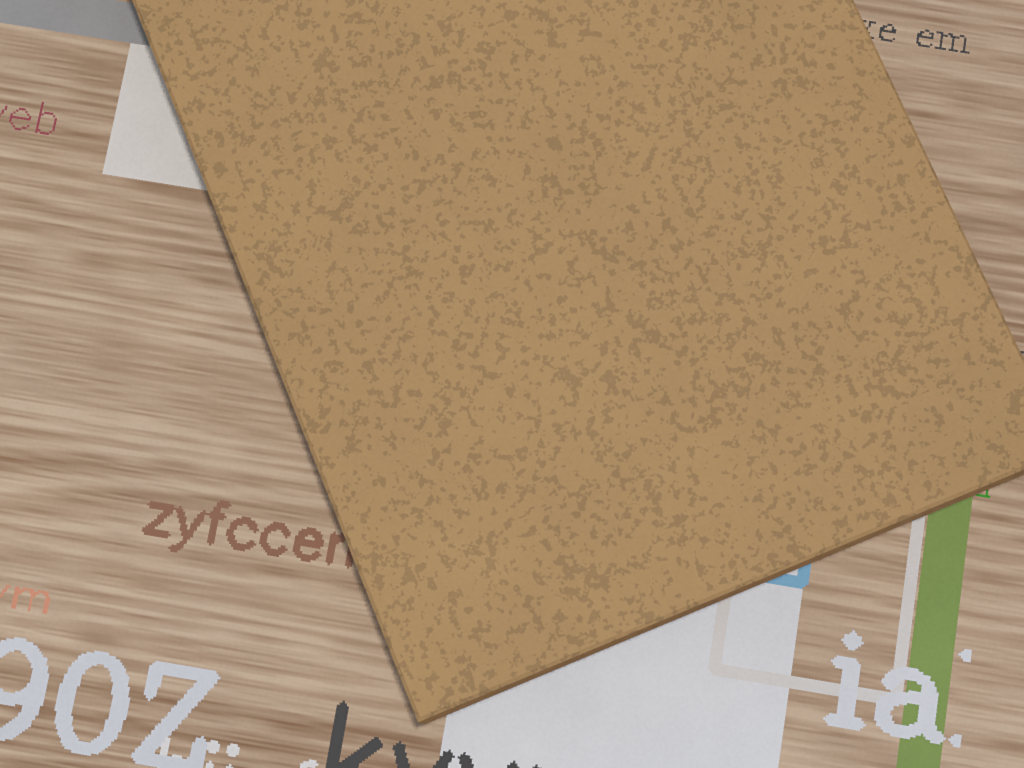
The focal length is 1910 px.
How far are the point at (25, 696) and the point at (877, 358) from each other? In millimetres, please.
About 198 mm.
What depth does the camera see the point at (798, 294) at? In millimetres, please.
About 407 mm.
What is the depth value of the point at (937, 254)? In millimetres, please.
About 408 mm.
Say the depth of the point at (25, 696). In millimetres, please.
About 419 mm.
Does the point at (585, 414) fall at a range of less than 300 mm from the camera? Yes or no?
No.
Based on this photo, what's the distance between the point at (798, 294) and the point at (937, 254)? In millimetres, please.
About 31 mm.
